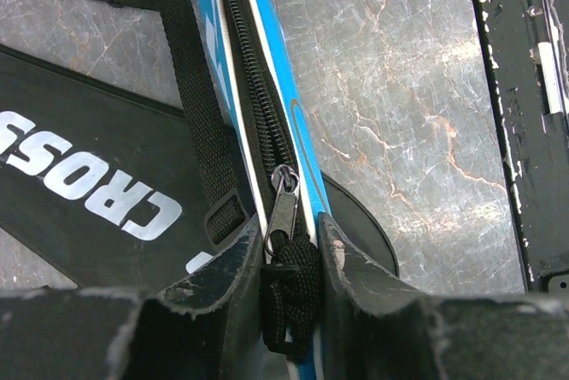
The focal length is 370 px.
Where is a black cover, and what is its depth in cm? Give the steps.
Location: (130, 129)
Edges: (31, 248), (92, 80)
Apparent size = sqrt((92 - 31)**2 + (248 - 80)**2) = 179 px
Physical size ~ 17.6 cm
Depth = focal length * physical size / apparent size = 370 * 17.6 / 179 = 36.4 cm
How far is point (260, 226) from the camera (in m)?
0.127
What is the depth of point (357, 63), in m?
0.367
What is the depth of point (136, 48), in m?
0.374
